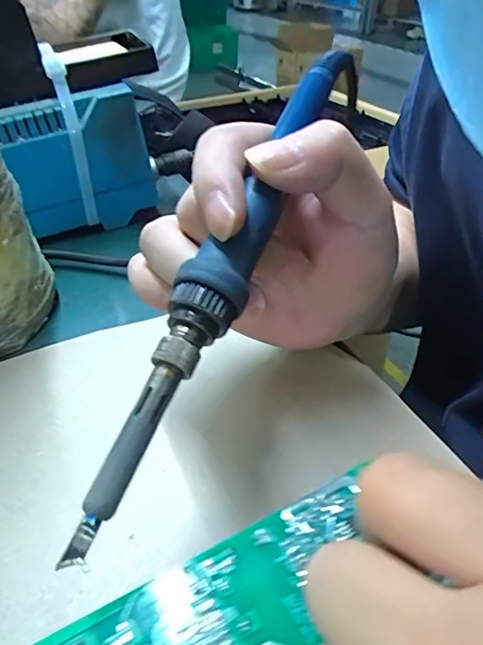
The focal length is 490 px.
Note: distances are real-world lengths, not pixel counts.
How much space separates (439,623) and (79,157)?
1.030ft

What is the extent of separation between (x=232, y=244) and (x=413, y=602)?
10.0cm

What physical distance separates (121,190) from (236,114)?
2.421 feet

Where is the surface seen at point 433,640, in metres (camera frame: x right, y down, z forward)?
(0.032, 0.053, 0.081)

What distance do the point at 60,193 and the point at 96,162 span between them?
3.2cm

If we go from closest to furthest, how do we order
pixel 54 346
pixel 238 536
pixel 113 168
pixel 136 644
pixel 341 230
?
pixel 136 644, pixel 238 536, pixel 341 230, pixel 54 346, pixel 113 168

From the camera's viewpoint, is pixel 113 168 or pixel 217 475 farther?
pixel 113 168

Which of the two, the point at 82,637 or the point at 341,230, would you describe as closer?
the point at 82,637

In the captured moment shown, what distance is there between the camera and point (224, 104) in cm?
97.6

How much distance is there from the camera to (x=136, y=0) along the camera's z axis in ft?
3.409

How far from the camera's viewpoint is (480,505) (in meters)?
0.093

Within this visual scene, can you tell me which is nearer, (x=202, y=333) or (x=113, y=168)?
(x=202, y=333)

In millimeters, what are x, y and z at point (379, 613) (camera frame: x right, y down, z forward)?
(26, 54, 90)

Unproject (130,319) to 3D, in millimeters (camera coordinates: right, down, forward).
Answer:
(-61, -2, 271)

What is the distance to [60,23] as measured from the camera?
91.5 cm

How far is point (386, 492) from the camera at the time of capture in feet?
0.341

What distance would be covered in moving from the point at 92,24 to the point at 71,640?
1021 mm

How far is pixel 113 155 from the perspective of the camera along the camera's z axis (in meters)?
0.326

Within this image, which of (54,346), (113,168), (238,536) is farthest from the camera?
(113,168)

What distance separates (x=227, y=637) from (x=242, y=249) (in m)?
0.105

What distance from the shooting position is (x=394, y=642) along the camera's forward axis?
8.5cm

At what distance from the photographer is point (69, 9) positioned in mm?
898

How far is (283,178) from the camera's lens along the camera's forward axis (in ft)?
0.511
